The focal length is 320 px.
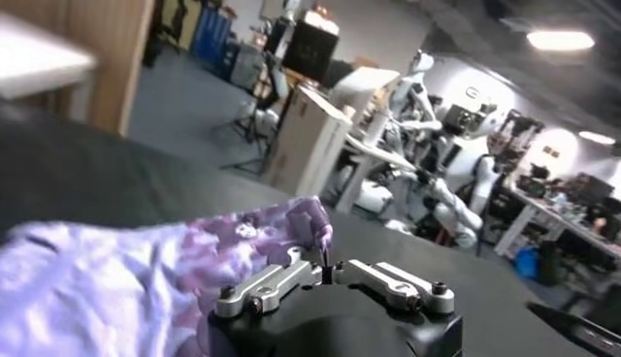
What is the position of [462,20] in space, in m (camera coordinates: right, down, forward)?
(3.257, -3.402, 6.786)

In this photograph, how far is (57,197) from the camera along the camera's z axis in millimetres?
352

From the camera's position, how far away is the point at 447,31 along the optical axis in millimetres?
6932

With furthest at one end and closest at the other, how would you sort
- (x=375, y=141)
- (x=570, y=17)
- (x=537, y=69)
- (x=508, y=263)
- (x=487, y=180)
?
(x=537, y=69) > (x=570, y=17) > (x=508, y=263) > (x=487, y=180) > (x=375, y=141)

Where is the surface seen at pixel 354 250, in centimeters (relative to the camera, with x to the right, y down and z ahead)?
(7.5, 12.3, 54.8)

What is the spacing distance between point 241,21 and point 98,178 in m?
7.71

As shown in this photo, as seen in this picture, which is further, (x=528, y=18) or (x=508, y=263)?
(x=528, y=18)

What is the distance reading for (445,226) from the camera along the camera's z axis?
212.0cm

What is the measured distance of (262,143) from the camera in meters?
3.70

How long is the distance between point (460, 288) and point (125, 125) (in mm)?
1034

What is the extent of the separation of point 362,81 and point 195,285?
2670 mm

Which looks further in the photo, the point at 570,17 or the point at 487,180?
the point at 570,17

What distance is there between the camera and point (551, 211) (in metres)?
3.25

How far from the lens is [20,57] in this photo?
2.288ft

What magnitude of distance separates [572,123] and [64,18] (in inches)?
324.18

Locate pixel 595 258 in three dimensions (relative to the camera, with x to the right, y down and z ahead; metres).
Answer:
(3.100, 0.862, 3.437)

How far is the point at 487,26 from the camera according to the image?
21.809 feet

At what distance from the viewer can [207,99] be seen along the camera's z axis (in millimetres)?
4396

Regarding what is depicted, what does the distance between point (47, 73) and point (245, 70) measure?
19.309 ft

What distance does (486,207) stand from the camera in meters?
1.98

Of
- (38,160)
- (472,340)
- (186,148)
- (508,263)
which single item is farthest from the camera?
(508,263)

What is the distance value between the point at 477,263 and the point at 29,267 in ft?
2.67

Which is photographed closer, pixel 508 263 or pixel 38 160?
pixel 38 160
